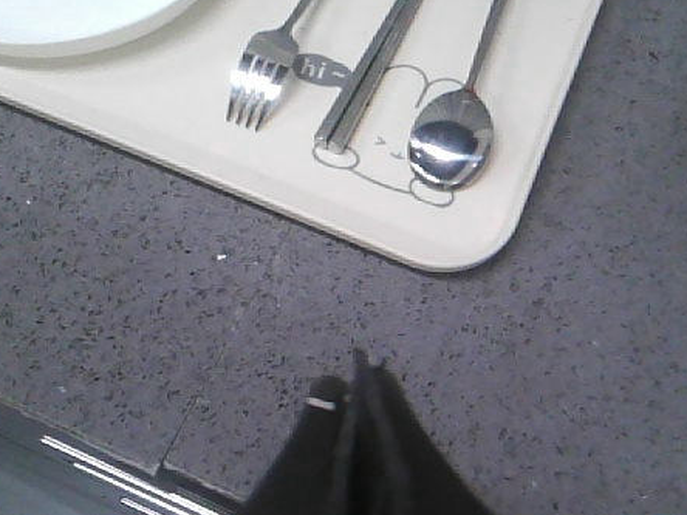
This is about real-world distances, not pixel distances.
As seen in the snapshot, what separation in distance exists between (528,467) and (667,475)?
51 millimetres

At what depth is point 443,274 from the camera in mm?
320

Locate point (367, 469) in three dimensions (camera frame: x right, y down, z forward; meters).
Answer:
(0.003, 0.024, 0.090)

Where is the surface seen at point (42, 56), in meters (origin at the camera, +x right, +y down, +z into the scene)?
(-0.141, -0.094, 0.355)

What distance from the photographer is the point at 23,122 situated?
351mm

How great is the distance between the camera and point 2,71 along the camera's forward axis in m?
0.361

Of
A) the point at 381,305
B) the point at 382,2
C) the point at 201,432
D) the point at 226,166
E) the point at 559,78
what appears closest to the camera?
the point at 201,432

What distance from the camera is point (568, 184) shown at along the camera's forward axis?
0.342 metres

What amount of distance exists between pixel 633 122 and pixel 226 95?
193 millimetres

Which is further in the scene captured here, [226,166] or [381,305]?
[226,166]

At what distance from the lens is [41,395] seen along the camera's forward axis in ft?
0.962

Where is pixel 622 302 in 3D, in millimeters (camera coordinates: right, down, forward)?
(115, 18, 316)

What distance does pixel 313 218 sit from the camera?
0.316m

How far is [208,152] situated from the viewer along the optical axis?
0.344 metres

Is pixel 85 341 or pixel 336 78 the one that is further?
pixel 336 78

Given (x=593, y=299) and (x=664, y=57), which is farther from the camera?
(x=664, y=57)

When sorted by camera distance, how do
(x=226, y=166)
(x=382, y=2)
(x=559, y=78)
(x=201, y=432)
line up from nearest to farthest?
(x=201, y=432) < (x=226, y=166) < (x=559, y=78) < (x=382, y=2)

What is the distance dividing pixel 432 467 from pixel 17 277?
0.887 feet

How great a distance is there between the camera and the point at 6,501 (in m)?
0.949

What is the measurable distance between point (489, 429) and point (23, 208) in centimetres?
21.5

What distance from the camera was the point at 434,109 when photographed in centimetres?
34.4

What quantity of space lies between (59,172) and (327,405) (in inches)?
10.74

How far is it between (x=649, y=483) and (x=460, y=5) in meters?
0.243
